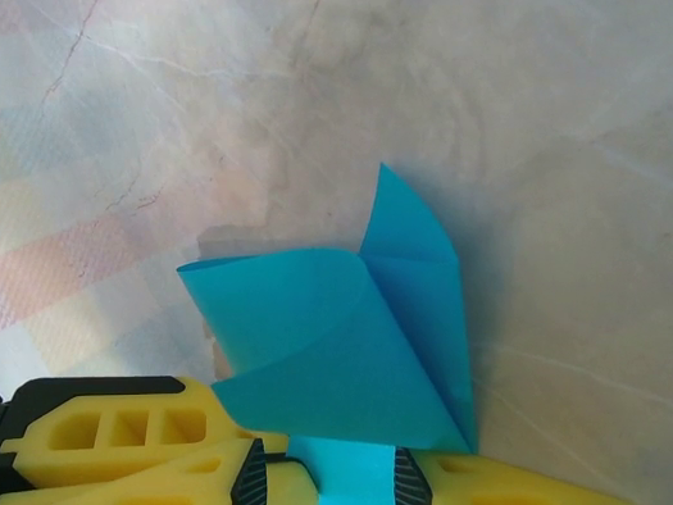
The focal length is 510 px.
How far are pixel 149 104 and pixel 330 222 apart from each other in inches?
1.86

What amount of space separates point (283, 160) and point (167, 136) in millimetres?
32

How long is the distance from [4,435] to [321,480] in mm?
70

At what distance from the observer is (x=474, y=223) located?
63 mm

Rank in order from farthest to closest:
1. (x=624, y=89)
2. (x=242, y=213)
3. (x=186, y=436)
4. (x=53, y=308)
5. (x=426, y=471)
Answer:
(x=53, y=308), (x=186, y=436), (x=242, y=213), (x=426, y=471), (x=624, y=89)

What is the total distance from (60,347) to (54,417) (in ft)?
0.48

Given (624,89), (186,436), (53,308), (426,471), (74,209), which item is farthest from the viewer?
(53,308)

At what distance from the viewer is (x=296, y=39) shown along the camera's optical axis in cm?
6.9

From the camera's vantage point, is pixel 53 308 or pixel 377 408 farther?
pixel 53 308

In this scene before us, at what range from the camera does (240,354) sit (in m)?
0.11

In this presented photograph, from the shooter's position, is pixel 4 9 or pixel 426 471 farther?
pixel 4 9

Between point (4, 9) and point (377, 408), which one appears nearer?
point (377, 408)

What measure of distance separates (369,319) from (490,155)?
0.03 meters

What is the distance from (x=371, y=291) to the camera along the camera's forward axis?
75 millimetres

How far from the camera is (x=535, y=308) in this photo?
0.06m

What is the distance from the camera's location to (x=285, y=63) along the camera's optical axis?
72 millimetres

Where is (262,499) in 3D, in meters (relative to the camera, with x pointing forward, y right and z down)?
(0.089, -0.014, 0.045)

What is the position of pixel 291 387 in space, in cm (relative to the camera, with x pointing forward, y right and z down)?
(8.4, -0.8, 2.3)

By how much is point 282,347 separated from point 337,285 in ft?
0.08

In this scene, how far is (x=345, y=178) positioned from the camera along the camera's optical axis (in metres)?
0.07

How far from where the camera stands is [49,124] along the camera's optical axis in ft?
0.44

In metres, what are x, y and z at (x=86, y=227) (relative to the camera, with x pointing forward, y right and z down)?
(0.148, -0.075, -0.007)

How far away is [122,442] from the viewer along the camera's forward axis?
4.36 inches
